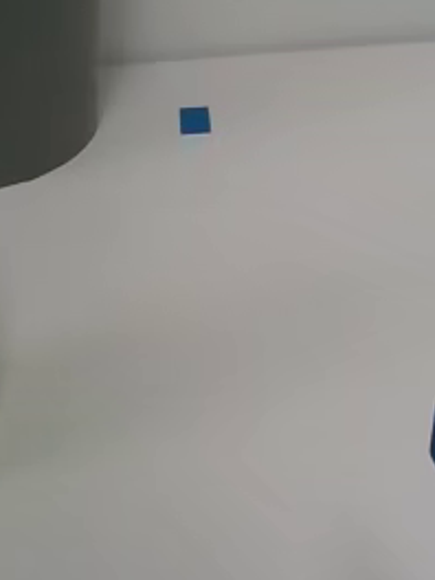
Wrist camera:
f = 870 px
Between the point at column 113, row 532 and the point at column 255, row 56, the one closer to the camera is the point at column 113, row 532.
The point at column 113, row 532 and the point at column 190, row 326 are 11 cm apart.
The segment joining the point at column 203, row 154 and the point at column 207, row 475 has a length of 24 cm.
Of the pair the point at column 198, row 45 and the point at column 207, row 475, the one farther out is the point at column 198, row 45.
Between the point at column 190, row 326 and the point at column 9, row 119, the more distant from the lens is the point at column 9, row 119.
